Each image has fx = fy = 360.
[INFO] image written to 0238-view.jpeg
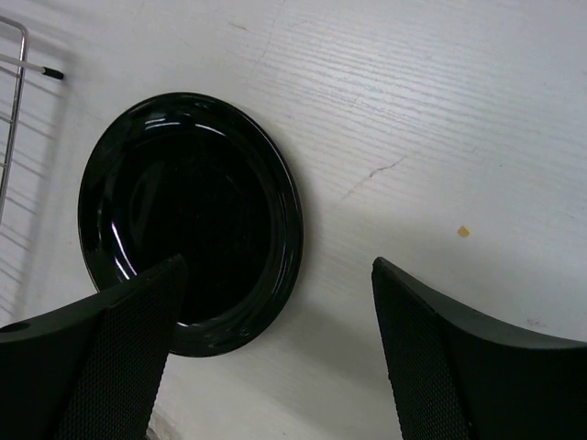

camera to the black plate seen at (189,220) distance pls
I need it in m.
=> approx. 0.218 m
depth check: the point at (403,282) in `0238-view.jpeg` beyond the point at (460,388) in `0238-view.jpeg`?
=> yep
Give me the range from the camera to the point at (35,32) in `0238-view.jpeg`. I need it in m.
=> approx. 0.250 m
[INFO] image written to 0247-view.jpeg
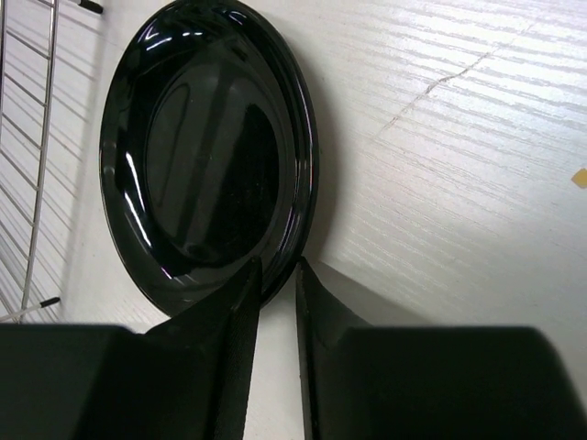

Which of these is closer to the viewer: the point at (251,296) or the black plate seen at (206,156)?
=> the point at (251,296)
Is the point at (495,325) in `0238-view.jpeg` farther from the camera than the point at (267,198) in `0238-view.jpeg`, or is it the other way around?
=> the point at (267,198) in `0238-view.jpeg`
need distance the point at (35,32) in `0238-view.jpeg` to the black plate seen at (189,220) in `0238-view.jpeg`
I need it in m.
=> approx. 0.181 m
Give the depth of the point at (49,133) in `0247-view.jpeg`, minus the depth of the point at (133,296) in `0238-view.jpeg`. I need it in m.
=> 0.194 m
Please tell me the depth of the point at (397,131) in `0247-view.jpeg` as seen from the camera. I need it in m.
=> approx. 0.127 m
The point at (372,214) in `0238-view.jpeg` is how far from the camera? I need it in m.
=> approx. 0.185 m
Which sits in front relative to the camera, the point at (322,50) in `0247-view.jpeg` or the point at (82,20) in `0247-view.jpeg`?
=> the point at (322,50) in `0247-view.jpeg`
